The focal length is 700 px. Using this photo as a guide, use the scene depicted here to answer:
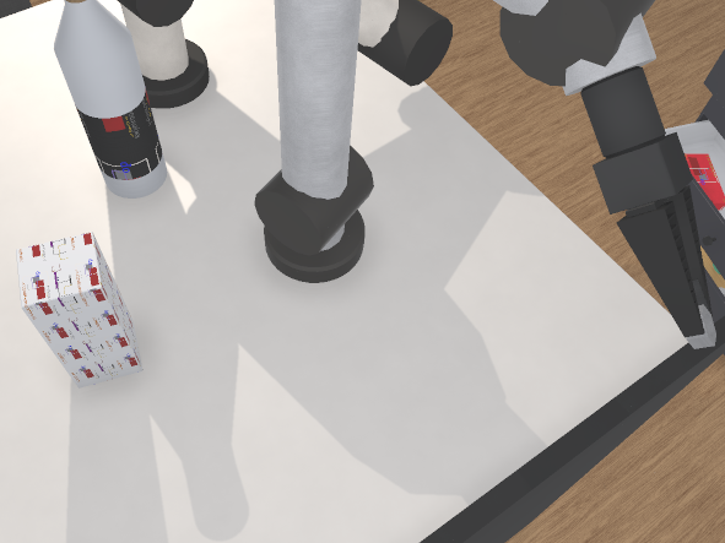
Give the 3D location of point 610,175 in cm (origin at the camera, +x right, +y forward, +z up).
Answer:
(20.9, 59.9, 8.1)

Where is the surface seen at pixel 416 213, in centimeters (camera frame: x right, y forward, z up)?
(7.5, 97.1, 8.0)

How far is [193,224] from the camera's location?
36.95 inches

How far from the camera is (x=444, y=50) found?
1003mm

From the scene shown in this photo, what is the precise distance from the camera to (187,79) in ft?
3.412

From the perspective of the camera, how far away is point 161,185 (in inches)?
38.22

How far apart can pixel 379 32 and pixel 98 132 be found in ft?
1.292

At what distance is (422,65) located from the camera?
3.216 ft

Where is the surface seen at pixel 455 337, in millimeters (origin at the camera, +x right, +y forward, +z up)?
(115, 871, -82)

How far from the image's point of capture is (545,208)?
990 millimetres

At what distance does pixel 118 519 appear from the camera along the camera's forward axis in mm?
728

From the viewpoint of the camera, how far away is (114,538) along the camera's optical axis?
71.7 cm

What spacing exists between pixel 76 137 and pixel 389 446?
0.641 metres

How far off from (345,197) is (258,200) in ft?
0.342

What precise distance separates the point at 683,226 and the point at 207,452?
0.538m

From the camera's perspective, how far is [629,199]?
59.5 cm
